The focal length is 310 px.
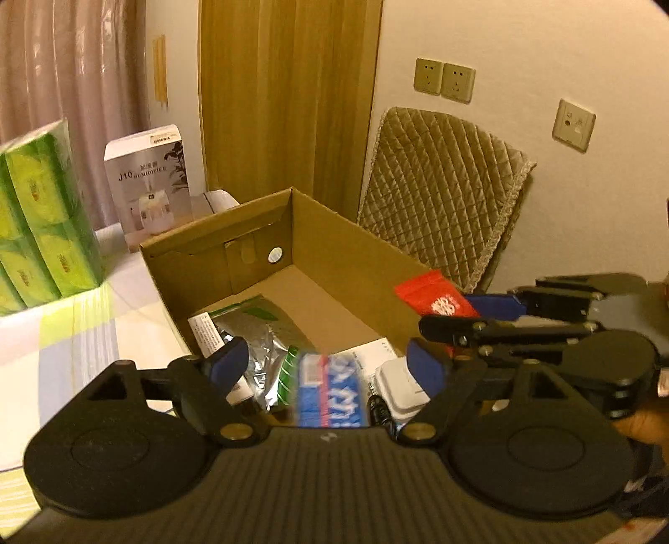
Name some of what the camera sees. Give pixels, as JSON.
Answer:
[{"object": "table", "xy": [54, 335]}]

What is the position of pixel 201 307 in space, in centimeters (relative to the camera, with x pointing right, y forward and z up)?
(-16.8, 38.5, -5.3)

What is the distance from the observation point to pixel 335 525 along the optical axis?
37mm

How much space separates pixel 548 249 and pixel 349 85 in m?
0.639

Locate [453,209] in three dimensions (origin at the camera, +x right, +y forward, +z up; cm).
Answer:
(28.5, 66.5, 13.1)

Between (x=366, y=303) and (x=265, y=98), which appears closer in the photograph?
(x=366, y=303)

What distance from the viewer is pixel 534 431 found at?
51 mm

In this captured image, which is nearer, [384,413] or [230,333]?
[384,413]

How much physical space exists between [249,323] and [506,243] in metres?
0.614

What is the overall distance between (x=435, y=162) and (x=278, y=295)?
492mm

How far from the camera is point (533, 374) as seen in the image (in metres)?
0.075

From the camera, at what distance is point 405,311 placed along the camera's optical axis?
1.071ft

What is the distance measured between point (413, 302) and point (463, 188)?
0.534 meters

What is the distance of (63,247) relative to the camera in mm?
330

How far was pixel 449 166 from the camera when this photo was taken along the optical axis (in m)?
0.648

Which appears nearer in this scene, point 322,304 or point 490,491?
point 490,491

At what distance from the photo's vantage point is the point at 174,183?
17.58 inches

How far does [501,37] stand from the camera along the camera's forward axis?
0.455 metres
